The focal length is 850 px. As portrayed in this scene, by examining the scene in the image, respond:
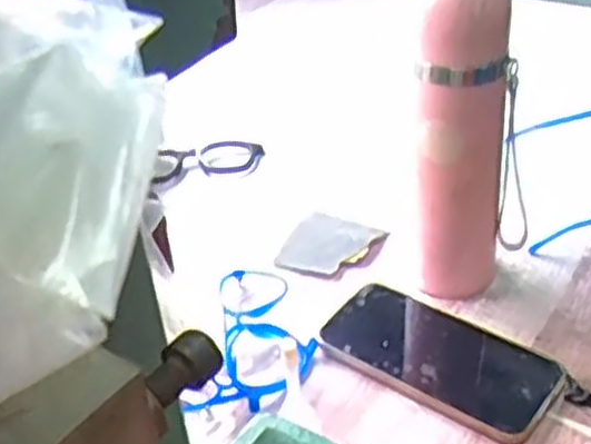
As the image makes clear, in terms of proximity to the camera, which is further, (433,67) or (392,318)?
(392,318)

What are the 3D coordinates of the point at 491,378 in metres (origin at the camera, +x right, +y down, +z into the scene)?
(0.130, 0.105, 0.563)

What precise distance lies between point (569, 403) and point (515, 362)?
1.80 inches

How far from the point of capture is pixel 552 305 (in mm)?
627

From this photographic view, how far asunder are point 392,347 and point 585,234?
8.25 inches

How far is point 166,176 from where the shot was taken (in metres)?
0.809

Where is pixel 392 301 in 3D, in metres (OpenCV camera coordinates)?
(0.072, 0.059, 0.629)

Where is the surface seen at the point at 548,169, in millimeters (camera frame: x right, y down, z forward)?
(242, -50, 813)

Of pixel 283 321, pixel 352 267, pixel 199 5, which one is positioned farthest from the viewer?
pixel 352 267

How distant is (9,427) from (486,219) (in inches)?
19.83

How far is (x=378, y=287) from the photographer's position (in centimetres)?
64.2

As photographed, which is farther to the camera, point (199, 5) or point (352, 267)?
point (352, 267)

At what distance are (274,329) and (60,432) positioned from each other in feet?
1.497

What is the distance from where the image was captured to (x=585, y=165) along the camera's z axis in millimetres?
788

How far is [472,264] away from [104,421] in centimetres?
50.2

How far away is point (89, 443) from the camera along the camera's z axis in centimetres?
15.0

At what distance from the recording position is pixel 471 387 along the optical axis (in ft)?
1.837

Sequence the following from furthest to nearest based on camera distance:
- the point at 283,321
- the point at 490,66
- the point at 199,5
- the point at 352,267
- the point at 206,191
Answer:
the point at 206,191
the point at 352,267
the point at 283,321
the point at 490,66
the point at 199,5

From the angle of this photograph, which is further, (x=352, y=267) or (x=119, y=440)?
(x=352, y=267)

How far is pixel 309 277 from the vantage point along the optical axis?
660mm

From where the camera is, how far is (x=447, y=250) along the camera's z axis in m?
0.625

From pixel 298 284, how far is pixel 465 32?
23.2 centimetres

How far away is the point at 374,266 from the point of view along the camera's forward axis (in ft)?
2.246
